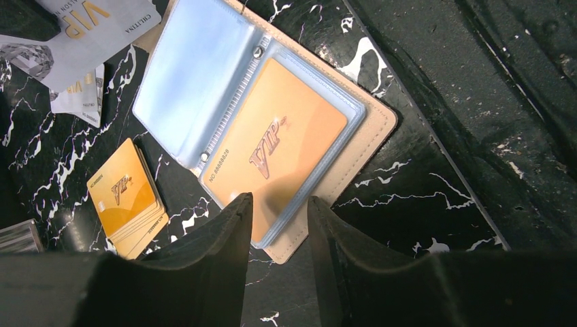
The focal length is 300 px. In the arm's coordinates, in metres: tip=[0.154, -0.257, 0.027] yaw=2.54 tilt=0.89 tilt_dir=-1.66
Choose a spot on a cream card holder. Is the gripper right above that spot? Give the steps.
Cream card holder: at (255, 115)
Spot straight below the gripper: (283, 199)
Error right in the picture ≈ -0.018 m
Error up in the picture ≈ 0.044 m
Picture right, in the arm's axes = (cos(yaw), sin(yaw)) = (cos(2.54), sin(2.54)) = (-0.824, 0.566)
Picture up, in the arm's axes = (-sin(yaw), cos(yaw)) = (-0.566, -0.824)
Move = error right · picture right + error up · picture up = -0.018 · (-0.824, 0.566) + 0.044 · (-0.566, -0.824) = (-0.010, -0.046) m
Target = tip + move = (0.154, -0.257) + (-0.010, -0.046) = (0.144, -0.303) m
Length of the move = √((-0.010)² + (-0.046)²) = 0.047 m
Lined up (within 0.02 m)? 0.047 ≥ 0.02, so no
